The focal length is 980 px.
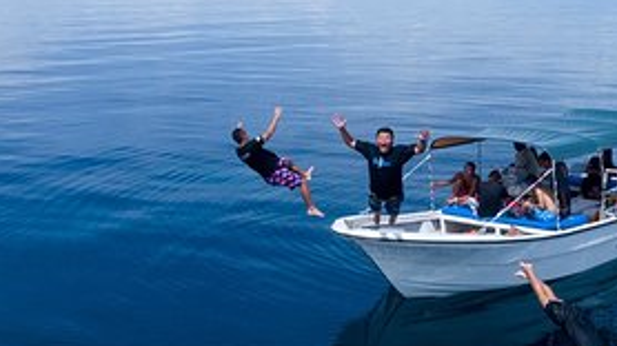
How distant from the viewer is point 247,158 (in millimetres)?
23755

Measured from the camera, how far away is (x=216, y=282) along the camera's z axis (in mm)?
25676

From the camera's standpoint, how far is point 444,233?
82.2 feet

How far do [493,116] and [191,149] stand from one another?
1649 cm

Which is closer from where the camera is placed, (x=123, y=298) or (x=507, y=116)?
(x=123, y=298)

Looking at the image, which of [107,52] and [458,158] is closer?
[458,158]

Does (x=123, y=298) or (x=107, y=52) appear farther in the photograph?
(x=107, y=52)

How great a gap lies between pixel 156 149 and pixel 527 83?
1065 inches

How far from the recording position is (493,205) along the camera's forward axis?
1036 inches

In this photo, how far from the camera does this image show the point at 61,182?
34477 mm

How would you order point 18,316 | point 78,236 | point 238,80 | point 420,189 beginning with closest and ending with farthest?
point 18,316 → point 78,236 → point 420,189 → point 238,80

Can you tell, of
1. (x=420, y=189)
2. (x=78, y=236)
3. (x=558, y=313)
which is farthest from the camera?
(x=420, y=189)

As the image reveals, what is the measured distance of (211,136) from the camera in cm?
4265

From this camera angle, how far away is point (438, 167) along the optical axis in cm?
3818

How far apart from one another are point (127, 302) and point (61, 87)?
32851mm

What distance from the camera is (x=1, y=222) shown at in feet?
98.2

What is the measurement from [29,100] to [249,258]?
2689 cm

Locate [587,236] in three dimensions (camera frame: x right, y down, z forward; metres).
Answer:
(7.22, 1.61, 26.80)

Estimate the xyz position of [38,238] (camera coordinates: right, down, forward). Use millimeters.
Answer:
(-7975, 1945, 28658)

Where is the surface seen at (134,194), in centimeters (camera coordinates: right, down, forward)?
(-597, 72, 3334)

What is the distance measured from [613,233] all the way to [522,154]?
320cm

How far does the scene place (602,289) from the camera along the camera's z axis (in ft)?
90.3

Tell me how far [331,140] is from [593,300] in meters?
17.4
